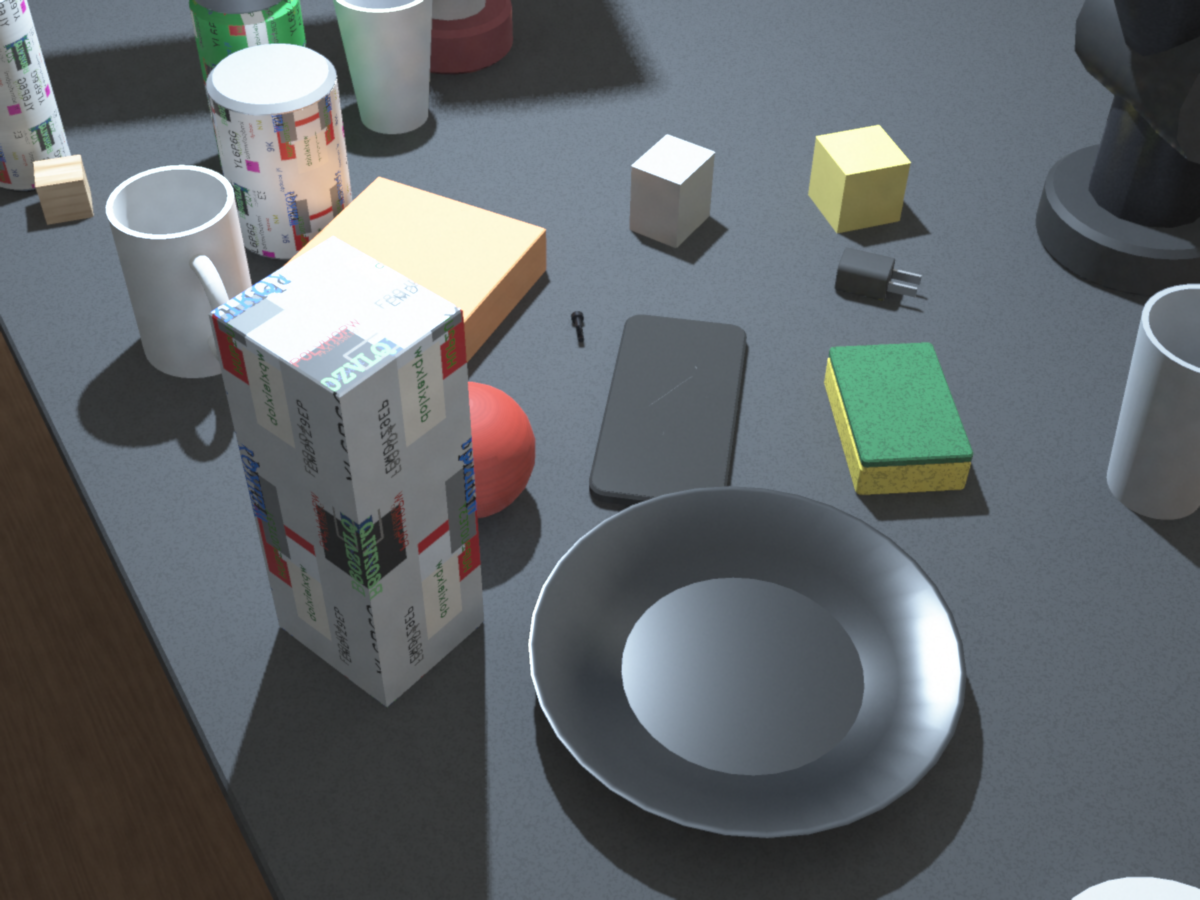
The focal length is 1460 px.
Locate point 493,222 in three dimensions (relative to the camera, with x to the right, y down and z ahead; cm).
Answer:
(-6.4, -13.6, 87.5)

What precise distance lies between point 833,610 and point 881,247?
0.988 ft

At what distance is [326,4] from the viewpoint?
3.684ft

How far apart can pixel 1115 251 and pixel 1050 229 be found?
0.048m

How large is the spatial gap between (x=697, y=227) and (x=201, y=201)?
306 millimetres

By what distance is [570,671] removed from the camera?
66.2 centimetres

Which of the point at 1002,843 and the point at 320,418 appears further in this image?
the point at 1002,843

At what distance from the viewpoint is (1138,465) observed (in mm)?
736

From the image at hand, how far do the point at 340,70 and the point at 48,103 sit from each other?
21.7 centimetres

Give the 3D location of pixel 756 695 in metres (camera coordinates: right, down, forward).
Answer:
(0.071, 0.112, 0.668)

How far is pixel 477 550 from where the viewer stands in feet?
2.172

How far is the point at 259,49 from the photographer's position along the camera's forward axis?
2.825 feet

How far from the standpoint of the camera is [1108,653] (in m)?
0.693

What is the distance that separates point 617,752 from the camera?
2.077 feet

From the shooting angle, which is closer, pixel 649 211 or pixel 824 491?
pixel 824 491

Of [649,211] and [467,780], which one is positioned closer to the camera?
[467,780]

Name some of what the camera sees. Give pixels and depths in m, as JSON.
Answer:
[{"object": "plate", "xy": [747, 661], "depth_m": 0.681}, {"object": "phone", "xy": [669, 409], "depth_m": 0.796}]

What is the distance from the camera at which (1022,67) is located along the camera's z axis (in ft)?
3.514
